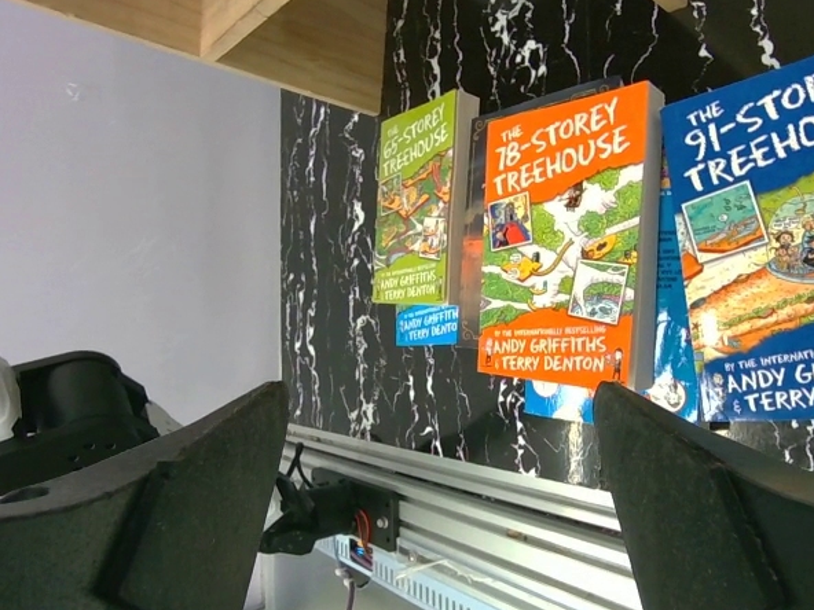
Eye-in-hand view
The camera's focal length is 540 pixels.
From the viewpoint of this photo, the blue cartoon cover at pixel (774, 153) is thirty centimetres away.
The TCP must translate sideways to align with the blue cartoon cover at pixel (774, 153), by nineteen centimetres right.
